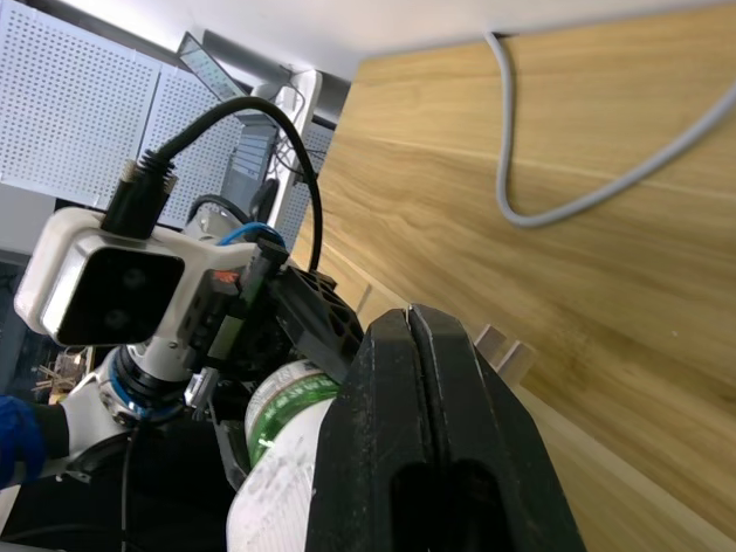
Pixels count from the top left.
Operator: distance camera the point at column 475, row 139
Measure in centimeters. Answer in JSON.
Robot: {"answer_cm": 39.3}
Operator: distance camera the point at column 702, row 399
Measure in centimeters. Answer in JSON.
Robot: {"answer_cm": 20.7}
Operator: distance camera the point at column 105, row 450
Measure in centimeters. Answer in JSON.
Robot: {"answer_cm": 32.5}
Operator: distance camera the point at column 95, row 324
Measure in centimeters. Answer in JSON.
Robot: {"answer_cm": 17.0}
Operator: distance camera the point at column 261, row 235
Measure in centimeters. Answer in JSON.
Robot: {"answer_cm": 24.6}
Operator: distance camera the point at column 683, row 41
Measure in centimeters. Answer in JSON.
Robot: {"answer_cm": 25.7}
